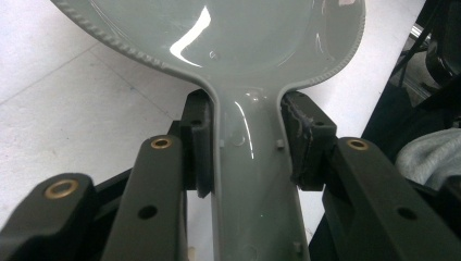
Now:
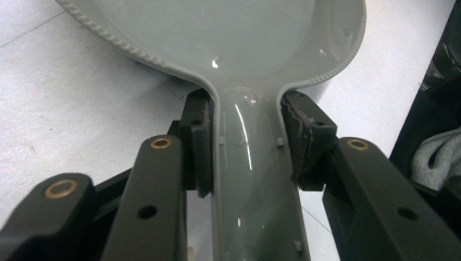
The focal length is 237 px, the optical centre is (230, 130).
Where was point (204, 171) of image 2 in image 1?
on the gripper
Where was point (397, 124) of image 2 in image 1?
[364, 123]
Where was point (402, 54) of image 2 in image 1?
[368, 64]
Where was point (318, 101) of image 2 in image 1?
hidden
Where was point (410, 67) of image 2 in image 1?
[375, 75]
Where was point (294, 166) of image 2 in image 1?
on the gripper
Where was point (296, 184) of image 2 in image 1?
on the gripper
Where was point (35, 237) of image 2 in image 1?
on the gripper
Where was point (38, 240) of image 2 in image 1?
on the gripper
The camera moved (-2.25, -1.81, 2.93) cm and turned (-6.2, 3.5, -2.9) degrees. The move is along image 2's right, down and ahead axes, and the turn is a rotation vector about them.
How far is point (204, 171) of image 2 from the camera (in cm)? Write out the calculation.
In image 1: it moves with the camera, so can't triangulate
Depth by eye ≈ 8.4 cm
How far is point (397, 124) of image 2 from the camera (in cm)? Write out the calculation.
In image 1: (364, 123)
Lens distortion: small
Corrected for the turn = (364, 123) rotated by (6.2, -3.5, 2.9) degrees = (347, 104)
Parallax in x = 347 - 397 = -50 px
Pixels from centre = 347 - 230 = 117 px
Depth = (focal length * move right - pixels from centre * move ahead) / parallax = (237 * (-2.25) - 117 * 2.93) / (-50) = (-533.25 - 342.81) / (-50) = -876.06 / (-50) = 17.5 cm
